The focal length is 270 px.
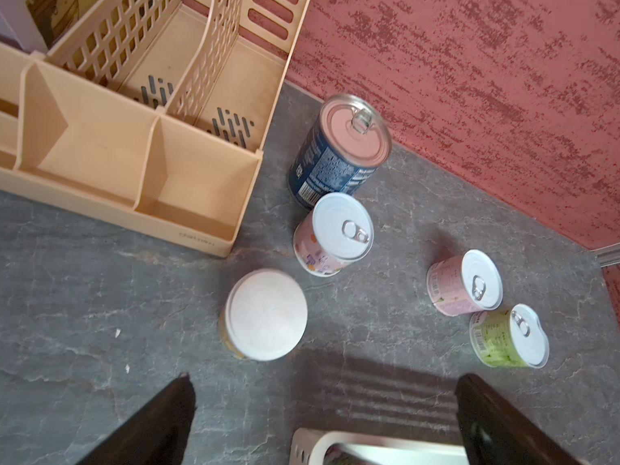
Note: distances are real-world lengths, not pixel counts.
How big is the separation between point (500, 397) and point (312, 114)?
0.412 m

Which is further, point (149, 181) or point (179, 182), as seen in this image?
point (179, 182)

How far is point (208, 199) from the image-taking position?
0.985 feet

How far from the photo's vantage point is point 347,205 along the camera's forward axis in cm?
30.6

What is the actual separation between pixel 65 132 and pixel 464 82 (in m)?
0.490

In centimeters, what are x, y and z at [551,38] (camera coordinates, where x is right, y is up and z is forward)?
(30.8, 23.2, 33.1)

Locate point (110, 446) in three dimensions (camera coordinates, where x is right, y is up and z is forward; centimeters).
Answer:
(-4.8, -4.8, 6.8)

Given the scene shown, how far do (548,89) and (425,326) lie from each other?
1.216 ft

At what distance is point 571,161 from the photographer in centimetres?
47.0

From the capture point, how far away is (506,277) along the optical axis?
465 mm

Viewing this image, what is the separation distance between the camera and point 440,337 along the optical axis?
0.366m

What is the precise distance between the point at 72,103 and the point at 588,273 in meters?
0.911

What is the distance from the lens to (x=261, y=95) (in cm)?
39.3

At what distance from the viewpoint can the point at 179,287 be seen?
27.0cm

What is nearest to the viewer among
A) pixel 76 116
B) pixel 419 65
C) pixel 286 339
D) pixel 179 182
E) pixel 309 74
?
pixel 286 339

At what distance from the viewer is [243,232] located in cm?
31.4

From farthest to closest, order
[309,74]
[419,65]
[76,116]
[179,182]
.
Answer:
[309,74] > [419,65] > [179,182] > [76,116]

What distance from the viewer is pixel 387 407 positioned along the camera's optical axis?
0.303 m

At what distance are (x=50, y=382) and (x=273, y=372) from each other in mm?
172

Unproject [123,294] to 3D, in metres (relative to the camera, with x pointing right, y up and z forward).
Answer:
(-0.165, -0.051, 0.252)

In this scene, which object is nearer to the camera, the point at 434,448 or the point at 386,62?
the point at 434,448

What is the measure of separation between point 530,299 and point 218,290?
0.529m

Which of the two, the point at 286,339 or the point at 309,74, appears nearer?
the point at 286,339
